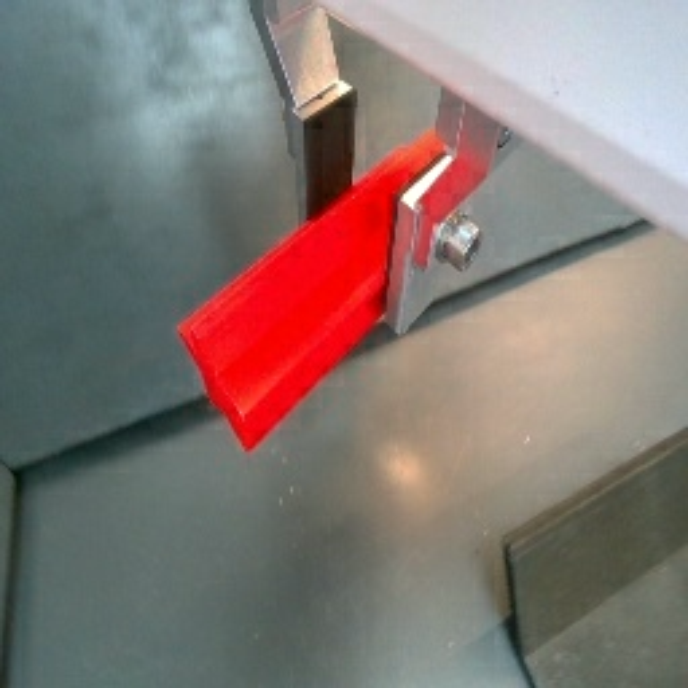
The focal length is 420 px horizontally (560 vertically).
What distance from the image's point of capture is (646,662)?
17.4 centimetres

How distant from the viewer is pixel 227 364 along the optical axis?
114mm

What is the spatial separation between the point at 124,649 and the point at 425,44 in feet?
0.674

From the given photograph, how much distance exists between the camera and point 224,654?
181mm

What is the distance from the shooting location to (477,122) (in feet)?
0.338

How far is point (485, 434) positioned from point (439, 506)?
0.044 m

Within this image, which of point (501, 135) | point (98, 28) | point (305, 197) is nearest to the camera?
point (501, 135)

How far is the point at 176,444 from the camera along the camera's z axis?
22.9 cm

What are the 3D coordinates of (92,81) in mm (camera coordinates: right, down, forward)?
(-124, -101, 212)

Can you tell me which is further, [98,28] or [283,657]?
[98,28]

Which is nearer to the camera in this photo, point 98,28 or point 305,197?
point 305,197

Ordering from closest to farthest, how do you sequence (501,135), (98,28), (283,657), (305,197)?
(501,135)
(305,197)
(283,657)
(98,28)

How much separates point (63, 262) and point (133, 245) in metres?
0.034

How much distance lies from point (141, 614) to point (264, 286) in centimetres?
14.1

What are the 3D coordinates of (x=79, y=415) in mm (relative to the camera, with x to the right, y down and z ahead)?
(-133, 27, 217)

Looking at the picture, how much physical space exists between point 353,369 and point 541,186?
0.542 ft

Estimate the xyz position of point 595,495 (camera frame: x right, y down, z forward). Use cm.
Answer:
(11.0, 4.8, 17.8)

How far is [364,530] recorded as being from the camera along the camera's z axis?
207mm

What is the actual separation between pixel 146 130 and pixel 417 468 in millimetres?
196

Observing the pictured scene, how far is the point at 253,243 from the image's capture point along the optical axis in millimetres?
237

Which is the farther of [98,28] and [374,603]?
[98,28]

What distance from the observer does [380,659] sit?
0.592 feet

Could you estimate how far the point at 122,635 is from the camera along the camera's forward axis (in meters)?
0.183
